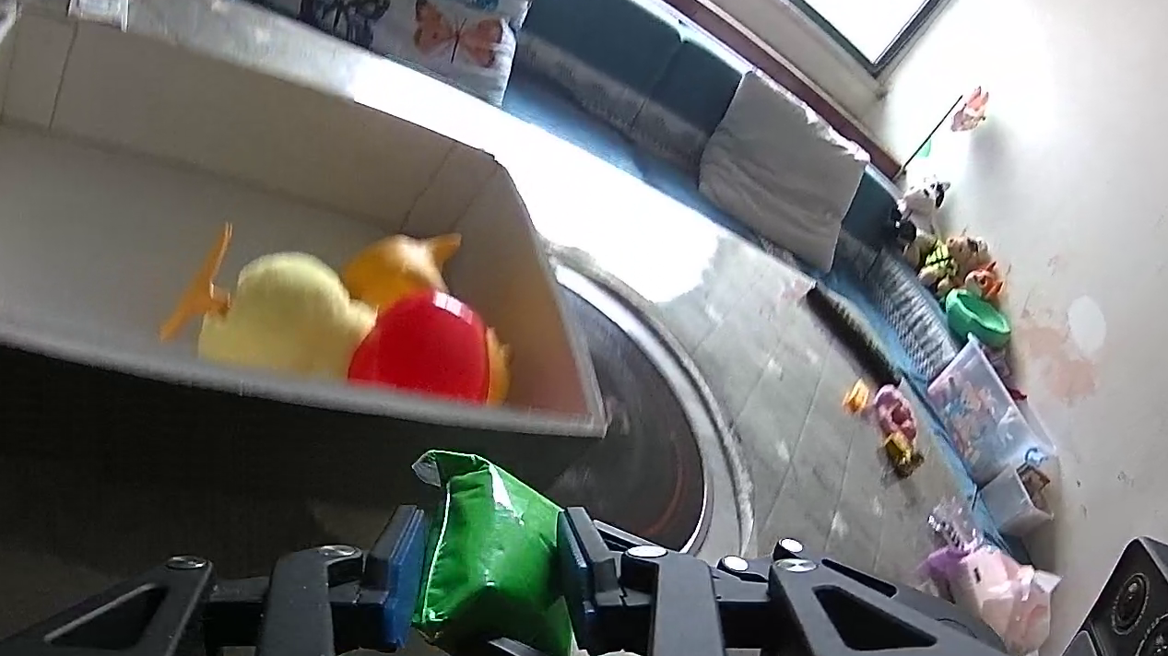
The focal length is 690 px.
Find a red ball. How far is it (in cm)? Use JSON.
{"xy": [428, 345], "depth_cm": 24.6}
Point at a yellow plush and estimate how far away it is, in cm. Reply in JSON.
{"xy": [283, 322], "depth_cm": 23.5}
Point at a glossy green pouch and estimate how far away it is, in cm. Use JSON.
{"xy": [490, 562], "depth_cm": 13.4}
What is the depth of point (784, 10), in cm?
238.7
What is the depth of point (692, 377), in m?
0.479
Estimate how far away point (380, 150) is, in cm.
35.1
